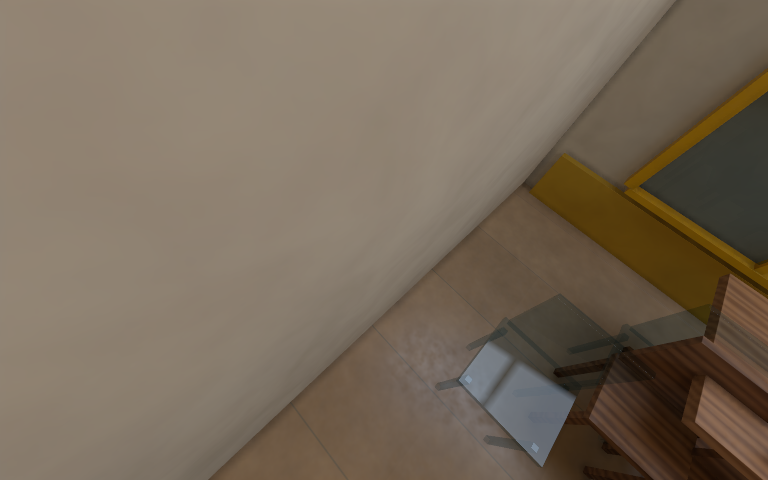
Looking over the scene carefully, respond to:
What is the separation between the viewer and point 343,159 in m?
0.330

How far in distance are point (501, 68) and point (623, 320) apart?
2.428 meters

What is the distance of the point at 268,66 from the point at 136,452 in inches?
25.98

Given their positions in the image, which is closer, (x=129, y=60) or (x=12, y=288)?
(x=129, y=60)

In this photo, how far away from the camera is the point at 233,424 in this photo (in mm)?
888

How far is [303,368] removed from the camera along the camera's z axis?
3.600 ft

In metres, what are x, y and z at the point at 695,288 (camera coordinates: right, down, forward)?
(2.311, 0.360, 2.122)

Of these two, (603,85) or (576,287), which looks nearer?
(603,85)

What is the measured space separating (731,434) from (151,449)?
71.52 inches

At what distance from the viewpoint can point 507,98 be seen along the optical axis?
2.001 ft

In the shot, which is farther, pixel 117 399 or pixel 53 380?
pixel 117 399

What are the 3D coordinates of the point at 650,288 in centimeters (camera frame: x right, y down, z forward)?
(214.6, 39.1, 230.3)

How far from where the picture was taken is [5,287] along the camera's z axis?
0.559ft

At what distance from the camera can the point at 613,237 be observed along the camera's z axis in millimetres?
2337

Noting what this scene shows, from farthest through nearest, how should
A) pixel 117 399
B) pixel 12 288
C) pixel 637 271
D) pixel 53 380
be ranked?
pixel 637 271 → pixel 117 399 → pixel 53 380 → pixel 12 288

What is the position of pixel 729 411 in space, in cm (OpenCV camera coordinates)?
(132.4, 65.7, 109.6)

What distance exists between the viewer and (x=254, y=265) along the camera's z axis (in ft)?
1.147

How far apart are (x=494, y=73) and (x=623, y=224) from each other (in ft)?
8.014

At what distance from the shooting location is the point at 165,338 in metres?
0.321

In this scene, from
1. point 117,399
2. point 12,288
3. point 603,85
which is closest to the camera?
point 12,288

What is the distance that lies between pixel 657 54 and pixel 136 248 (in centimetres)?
255.4

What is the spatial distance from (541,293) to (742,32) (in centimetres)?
171.0

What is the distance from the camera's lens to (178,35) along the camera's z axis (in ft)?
0.484
